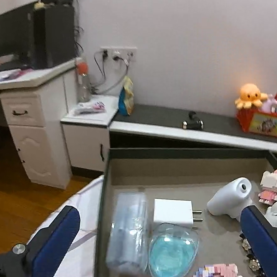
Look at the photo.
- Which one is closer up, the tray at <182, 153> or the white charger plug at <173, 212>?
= white charger plug
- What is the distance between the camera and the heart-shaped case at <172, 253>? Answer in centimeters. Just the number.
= 20.7
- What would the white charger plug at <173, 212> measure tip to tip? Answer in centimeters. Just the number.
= 4.9
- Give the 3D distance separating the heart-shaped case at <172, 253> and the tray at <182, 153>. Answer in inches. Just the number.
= 5.8
